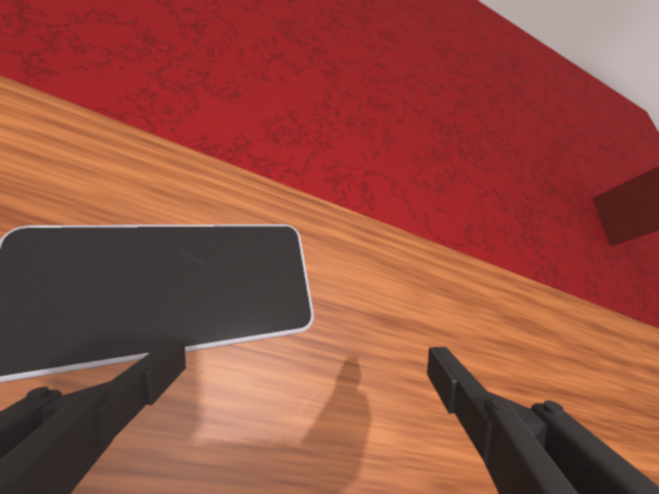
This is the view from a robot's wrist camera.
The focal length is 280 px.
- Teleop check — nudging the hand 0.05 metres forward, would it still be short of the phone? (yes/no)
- No
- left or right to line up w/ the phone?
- Left
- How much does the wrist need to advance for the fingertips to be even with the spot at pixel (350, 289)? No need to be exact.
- Roughly 0.09 metres
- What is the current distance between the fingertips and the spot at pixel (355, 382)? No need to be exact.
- Roughly 0.08 metres
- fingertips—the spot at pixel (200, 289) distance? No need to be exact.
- Roughly 0.08 metres
